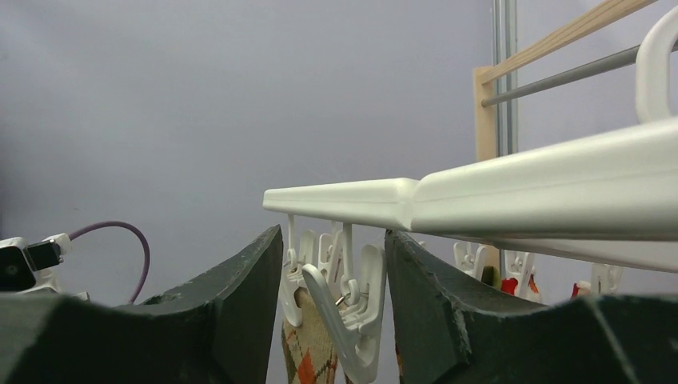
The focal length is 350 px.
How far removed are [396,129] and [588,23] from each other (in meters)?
0.41

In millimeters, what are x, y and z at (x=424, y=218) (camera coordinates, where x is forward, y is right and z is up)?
(94, 24, -7)

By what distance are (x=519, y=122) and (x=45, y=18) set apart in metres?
0.90

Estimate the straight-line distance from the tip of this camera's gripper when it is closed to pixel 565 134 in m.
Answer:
0.55

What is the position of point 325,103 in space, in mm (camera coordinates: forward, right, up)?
(666, -24, 173)

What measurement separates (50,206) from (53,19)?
13.86 inches

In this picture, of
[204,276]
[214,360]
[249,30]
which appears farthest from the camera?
[249,30]

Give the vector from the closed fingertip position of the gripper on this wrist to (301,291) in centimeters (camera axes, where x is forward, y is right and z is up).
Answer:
(4.2, -1.8, -3.8)

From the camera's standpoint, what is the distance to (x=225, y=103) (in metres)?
0.66

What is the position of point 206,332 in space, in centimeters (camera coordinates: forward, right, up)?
(6.1, -2.3, -2.5)

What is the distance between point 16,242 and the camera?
0.29 metres

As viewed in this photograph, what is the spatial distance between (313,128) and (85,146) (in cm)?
44.2

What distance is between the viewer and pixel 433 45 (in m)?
0.66

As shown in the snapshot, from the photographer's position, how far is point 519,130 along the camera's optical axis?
0.64m

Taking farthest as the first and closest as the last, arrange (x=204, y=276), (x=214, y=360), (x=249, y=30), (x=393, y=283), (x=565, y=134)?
(x=249, y=30) > (x=565, y=134) > (x=393, y=283) > (x=204, y=276) > (x=214, y=360)

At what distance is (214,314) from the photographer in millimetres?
65

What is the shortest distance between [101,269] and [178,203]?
0.21 m

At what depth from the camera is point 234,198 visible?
0.68m

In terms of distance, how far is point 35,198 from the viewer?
0.67 metres

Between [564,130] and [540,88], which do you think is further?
[564,130]

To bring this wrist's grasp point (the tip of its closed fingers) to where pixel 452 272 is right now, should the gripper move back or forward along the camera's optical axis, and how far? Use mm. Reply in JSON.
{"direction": "back", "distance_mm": 57}

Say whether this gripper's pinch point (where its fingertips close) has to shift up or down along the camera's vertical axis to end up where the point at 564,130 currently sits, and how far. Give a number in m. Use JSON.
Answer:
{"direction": "up", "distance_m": 0.118}

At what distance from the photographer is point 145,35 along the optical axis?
0.64 m

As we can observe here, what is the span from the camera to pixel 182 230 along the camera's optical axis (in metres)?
0.69

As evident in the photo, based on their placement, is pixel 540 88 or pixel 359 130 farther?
pixel 359 130

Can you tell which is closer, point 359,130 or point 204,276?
point 204,276

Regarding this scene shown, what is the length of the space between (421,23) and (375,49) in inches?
3.98
